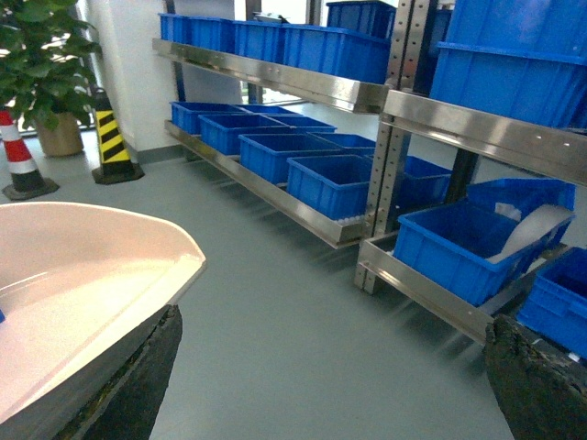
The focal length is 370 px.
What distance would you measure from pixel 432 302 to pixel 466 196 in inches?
25.44

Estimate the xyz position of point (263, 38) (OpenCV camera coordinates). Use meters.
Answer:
(-0.164, -0.838, 1.617)

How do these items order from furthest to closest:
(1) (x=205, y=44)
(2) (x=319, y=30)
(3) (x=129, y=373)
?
1. (1) (x=205, y=44)
2. (2) (x=319, y=30)
3. (3) (x=129, y=373)

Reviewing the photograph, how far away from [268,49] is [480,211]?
3.762 ft

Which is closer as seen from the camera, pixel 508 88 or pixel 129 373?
pixel 129 373

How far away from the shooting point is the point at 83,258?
0.923 ft

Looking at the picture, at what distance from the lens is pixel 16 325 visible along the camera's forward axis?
24.1cm

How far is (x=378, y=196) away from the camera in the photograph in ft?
4.84

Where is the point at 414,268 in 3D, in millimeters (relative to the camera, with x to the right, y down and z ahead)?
(410, 147, 1324)

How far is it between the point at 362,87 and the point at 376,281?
34.12 inches

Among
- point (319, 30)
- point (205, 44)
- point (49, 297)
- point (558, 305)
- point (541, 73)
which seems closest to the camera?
point (49, 297)

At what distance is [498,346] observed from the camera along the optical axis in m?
0.12

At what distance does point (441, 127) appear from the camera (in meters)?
1.05

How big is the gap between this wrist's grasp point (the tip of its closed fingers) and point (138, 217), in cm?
23.3

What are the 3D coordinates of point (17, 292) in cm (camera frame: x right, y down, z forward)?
(-20.3, 4.7, 26.1)

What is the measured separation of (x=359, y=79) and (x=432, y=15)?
0.32 m

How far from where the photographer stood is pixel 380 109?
1.27 metres

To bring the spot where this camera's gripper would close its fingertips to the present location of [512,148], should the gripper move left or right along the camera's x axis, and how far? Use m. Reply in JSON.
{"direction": "right", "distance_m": 0.519}

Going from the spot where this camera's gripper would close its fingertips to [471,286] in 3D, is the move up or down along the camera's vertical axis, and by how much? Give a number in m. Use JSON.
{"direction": "down", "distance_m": 0.164}

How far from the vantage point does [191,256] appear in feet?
0.91

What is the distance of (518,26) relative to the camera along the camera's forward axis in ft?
2.84

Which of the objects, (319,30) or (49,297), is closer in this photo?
(49,297)

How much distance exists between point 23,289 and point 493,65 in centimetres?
106.7

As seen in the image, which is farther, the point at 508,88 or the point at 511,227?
the point at 511,227

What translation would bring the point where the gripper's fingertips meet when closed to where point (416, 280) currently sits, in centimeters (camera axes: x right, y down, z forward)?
(40.3, 16.7, 119.7)

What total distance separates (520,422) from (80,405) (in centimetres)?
11.6

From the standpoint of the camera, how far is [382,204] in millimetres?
1469
